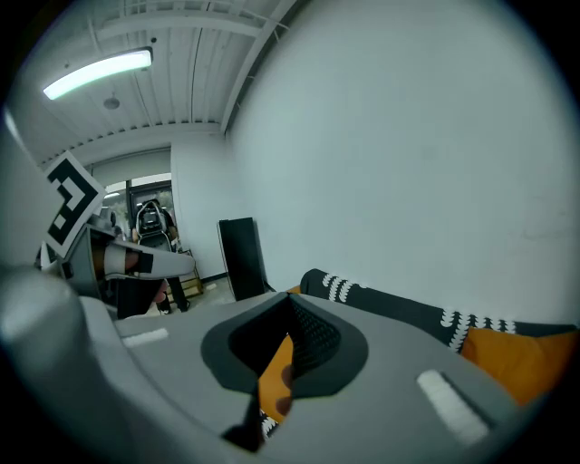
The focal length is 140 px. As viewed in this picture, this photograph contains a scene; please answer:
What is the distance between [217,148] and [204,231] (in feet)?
4.87

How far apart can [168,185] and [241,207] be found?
1688mm

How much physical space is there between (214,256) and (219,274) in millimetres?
342

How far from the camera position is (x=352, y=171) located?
1.832 ft

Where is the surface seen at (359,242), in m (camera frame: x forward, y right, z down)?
(0.599, 0.324, 0.066)

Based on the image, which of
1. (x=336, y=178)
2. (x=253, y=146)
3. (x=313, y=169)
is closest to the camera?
(x=336, y=178)

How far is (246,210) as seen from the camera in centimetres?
192.8

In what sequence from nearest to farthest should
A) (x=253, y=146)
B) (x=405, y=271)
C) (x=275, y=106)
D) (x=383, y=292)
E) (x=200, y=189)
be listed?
(x=405, y=271) < (x=383, y=292) < (x=275, y=106) < (x=253, y=146) < (x=200, y=189)

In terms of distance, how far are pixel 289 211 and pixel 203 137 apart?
2322 millimetres

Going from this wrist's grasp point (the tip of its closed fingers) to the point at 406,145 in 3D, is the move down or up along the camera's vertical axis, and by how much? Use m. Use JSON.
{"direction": "up", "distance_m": 0.342}

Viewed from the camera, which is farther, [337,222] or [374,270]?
[337,222]

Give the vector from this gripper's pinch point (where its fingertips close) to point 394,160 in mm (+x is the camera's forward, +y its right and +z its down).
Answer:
(294, 390, -300)

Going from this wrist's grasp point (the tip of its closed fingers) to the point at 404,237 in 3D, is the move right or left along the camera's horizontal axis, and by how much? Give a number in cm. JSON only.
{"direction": "right", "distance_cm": 43.8}

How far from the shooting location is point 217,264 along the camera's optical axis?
2190 millimetres

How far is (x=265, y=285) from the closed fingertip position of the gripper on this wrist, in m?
1.85

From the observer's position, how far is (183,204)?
1.88 meters

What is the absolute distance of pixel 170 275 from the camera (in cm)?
11.7

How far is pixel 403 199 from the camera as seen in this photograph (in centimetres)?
40.8

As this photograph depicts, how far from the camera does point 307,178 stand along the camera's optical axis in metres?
0.81

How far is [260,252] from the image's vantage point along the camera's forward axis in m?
1.72

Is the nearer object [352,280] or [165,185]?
[352,280]

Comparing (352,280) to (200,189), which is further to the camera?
(200,189)

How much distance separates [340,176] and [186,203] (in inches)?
90.97

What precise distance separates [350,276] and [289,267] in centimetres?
59.9

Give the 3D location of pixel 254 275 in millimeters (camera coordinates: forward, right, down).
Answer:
(1668, -456, 598)

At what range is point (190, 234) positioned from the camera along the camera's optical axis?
1.96 m

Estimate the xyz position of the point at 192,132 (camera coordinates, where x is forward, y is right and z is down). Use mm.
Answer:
(1829, -1722, -1690)
